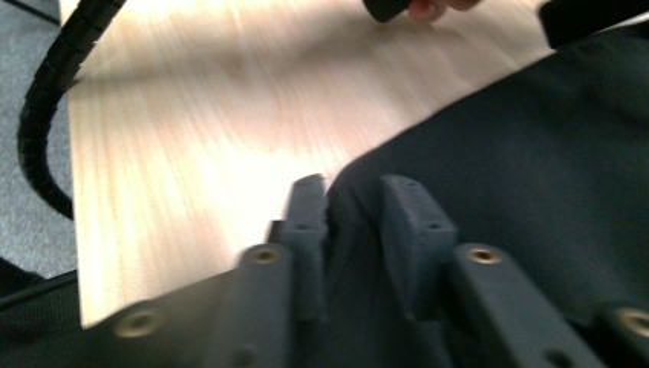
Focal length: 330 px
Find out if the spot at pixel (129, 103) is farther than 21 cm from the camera no
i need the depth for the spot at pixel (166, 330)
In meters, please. 0.056 m from the camera.
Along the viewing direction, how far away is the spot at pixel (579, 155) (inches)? Close to 5.8 in.
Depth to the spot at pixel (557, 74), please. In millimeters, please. Approximately 176 mm.
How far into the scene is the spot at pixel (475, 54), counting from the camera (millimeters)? That's 183 mm.
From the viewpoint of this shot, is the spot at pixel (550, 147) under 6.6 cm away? no
